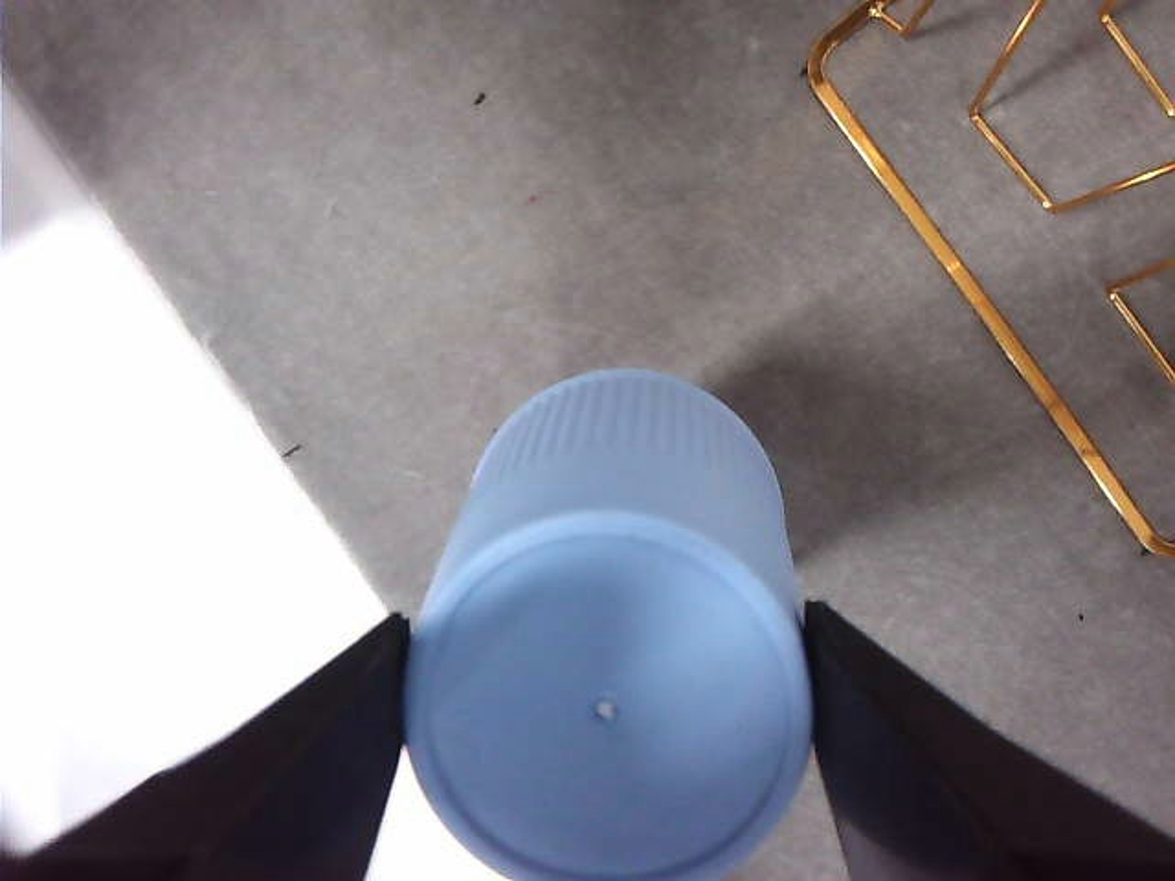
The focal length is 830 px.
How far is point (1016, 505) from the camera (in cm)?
30.8
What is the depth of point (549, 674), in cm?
11.4
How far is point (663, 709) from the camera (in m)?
0.113
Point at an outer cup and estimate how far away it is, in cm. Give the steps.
Position in the image: (610, 702)
Endpoints: (419, 624), (797, 624)
Apparent size = 797 - 419 = 378 px
Physical size: about 5.2 cm
Distance = focal length * physical size / apparent size = 830 * 5.2 / 378 = 11.4 cm
